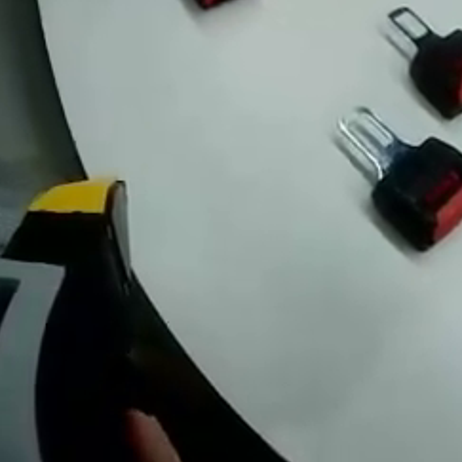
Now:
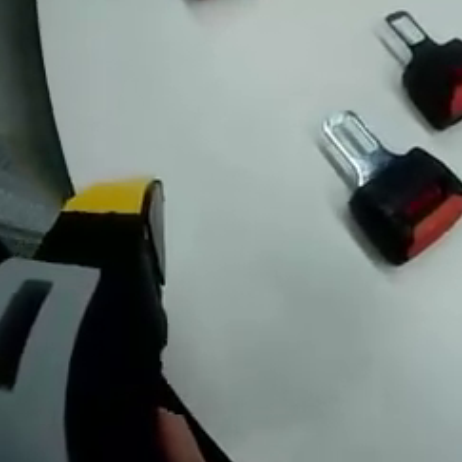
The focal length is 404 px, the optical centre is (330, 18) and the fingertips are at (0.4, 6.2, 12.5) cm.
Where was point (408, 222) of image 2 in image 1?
[430, 209]
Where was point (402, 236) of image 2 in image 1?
[425, 222]
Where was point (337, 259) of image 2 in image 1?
[360, 249]
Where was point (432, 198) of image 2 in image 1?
[450, 184]
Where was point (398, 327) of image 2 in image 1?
[428, 310]
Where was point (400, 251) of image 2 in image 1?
[425, 237]
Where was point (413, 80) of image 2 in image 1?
[420, 73]
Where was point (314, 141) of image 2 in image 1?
[331, 139]
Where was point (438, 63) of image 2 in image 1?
[443, 55]
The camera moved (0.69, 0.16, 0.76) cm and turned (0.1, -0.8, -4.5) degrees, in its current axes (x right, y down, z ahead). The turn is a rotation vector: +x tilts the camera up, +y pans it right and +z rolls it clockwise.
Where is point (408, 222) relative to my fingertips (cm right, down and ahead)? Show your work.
In image 1: (430, 209)
Lens distortion: too large to triangulate
Depth by eye ≈ 17.8 cm
Right of the camera ≈ 3.8 cm
Down from the camera ≈ 10.1 cm
From the fingertips = (right, down, depth) - fingertips = (3.8, 10.1, 17.8) - (0.4, 6.2, 12.5) = (3.4, 3.9, 5.3) cm
Would the fingertips close on that exact spot? no
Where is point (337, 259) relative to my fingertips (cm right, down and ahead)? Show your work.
In image 1: (360, 249)
Lens distortion: too large to triangulate
Depth by eye ≈ 18.4 cm
Right of the camera ≈ 0.4 cm
Down from the camera ≈ 12.6 cm
From the fingertips = (right, down, depth) - fingertips = (0.4, 12.6, 18.4) - (0.4, 6.2, 12.5) = (0.0, 6.4, 5.9) cm
Would the fingertips close on that exact spot? no
